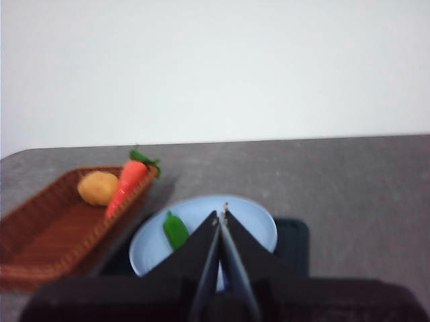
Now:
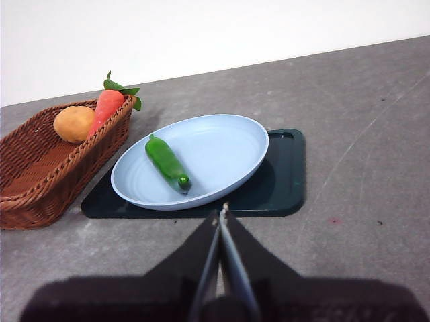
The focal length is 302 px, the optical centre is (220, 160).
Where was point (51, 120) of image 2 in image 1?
[75, 180]
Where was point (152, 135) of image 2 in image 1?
[169, 211]
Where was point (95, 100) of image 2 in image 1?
[120, 168]
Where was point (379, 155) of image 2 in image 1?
[376, 260]
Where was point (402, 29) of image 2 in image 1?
[401, 125]
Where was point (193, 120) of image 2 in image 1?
[208, 199]
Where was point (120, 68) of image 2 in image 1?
[141, 126]
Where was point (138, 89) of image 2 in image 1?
[158, 160]
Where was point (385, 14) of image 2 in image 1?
[386, 111]
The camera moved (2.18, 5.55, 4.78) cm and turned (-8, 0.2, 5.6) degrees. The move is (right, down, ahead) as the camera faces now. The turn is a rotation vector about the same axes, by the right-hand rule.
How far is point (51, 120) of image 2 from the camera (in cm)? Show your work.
In image 1: (75, 180)
Lens distortion: small
Without the rotation = (75, 180) rotated by (8, -0.2, -5.6) degrees = (75, 152)
Parallax in y = 152 - 120 = 32 px
Pixels from centre = 152 - 160 = -8 px
Depth = (focal length * move down - pixels from centre * move ahead) / parallax = (302 * 5.55 - (-8) * 4.78) / 32 = (1676.1 - (-38.24)) / 32 = 1714.34 / 32 = 53.6 cm
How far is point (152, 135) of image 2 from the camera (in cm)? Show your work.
In image 1: (169, 211)
Lens distortion: small
Without the rotation = (169, 211) rotated by (8, -0.2, -5.6) degrees = (172, 173)
Parallax in y = 173 - 135 = 38 px
Pixels from centre = 173 - 160 = 13 px
Depth = (focal length * move down - pixels from centre * move ahead) / parallax = (302 * 5.55 - 13 * 4.78) / 38 = (1676.1 - 62.14) / 38 = 1613.96 / 38 = 42.5 cm
